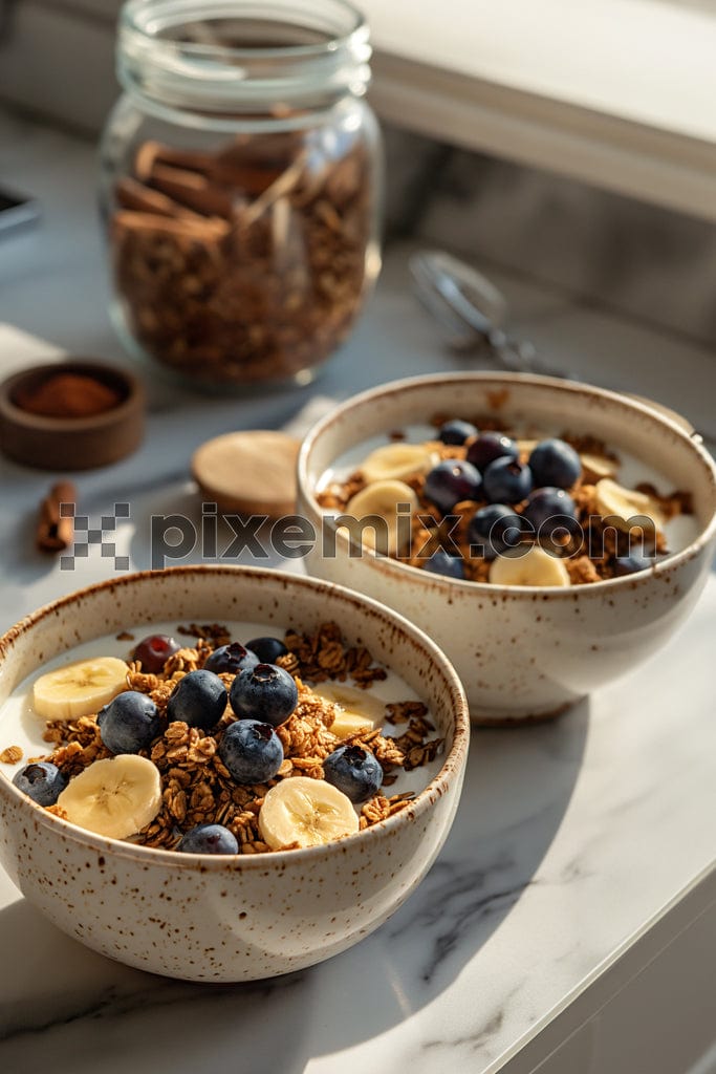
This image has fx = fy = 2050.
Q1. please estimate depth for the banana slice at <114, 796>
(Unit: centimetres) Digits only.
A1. 65.0

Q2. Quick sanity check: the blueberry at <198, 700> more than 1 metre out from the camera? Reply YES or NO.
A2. NO

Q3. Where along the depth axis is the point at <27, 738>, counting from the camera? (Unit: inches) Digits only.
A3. 27.2

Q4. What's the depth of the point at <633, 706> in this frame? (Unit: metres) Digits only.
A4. 0.813

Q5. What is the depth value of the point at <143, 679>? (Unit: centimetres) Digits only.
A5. 69.6

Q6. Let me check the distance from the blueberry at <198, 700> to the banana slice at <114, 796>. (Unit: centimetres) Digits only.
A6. 4.3

